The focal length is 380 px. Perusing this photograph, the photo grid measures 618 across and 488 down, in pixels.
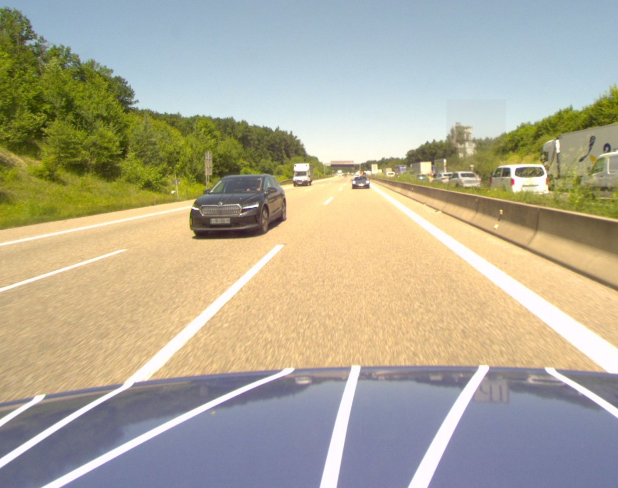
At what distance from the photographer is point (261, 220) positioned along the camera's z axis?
393 inches

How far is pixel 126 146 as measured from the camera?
115 ft

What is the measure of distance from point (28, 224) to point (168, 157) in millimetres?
23405

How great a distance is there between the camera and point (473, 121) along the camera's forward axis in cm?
1275

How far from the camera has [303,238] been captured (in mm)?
10155

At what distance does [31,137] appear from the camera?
27394 millimetres

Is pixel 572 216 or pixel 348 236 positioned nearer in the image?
pixel 572 216

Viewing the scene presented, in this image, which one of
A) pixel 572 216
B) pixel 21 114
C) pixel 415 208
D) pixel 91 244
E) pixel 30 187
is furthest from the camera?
pixel 21 114

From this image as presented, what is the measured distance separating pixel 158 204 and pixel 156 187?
8402 millimetres

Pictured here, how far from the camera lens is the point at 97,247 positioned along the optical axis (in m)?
10.5

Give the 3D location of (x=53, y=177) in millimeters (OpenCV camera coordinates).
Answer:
(-14780, -4105, 24097)

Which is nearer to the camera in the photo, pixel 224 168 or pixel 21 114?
pixel 21 114

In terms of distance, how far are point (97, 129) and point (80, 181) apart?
455cm

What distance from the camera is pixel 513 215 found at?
761 centimetres

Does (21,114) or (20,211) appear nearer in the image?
(20,211)

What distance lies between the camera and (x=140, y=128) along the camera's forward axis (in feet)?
112

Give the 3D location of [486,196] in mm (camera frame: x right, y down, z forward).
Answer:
(5622, -1478, 11228)

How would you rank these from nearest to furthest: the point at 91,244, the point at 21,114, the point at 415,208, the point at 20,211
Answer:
the point at 91,244, the point at 415,208, the point at 20,211, the point at 21,114

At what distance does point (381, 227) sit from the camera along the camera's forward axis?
1137cm

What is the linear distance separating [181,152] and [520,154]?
55901 millimetres

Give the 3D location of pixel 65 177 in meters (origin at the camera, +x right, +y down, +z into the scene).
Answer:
(-14.93, -4.36, 25.43)

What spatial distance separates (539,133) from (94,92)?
203ft

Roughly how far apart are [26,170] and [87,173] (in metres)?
4.55
